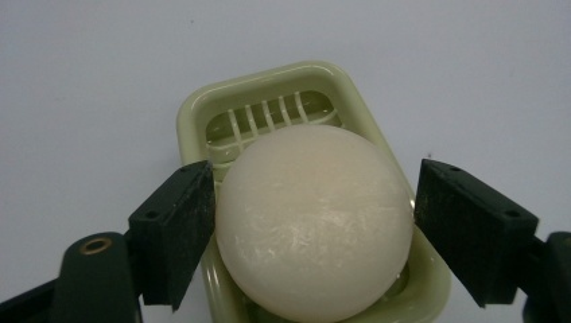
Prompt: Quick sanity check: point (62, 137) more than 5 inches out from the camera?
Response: yes

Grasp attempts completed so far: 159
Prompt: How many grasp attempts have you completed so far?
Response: I have completed 159 grasp attempts so far.

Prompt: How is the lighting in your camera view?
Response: Rather dim but even

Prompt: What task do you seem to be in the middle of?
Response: Picking up or placing a round white object

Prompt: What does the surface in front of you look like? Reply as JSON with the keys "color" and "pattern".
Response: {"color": "white", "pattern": "plain"}

